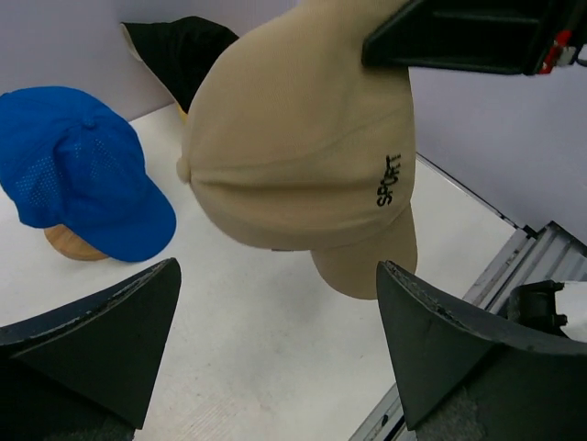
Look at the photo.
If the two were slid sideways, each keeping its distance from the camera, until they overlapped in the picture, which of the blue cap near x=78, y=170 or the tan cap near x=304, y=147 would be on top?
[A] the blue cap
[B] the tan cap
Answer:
[B] the tan cap
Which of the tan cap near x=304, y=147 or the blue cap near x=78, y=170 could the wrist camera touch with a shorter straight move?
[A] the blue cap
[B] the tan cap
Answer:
[B] the tan cap
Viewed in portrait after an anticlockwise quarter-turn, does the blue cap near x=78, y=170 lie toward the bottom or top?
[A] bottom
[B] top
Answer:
[A] bottom
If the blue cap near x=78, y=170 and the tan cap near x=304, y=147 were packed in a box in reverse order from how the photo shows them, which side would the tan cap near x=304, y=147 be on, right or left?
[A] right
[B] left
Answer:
[B] left
